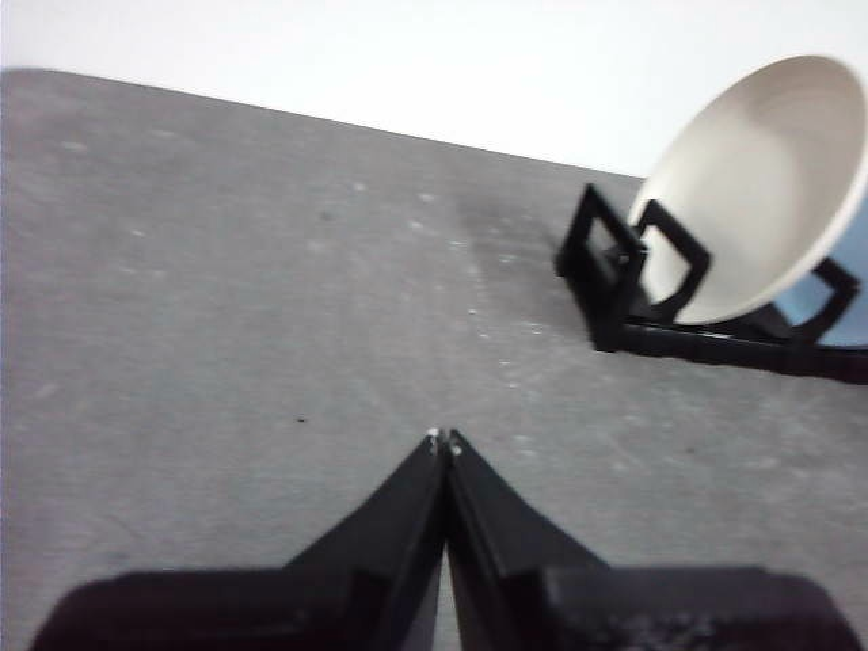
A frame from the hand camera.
The yellow plate at (753, 190) is out of line with the gripper, and to fix that it must be moved in the image to the left.
Best lateral move for the gripper to clear the black plate rack at (638, 277): left.
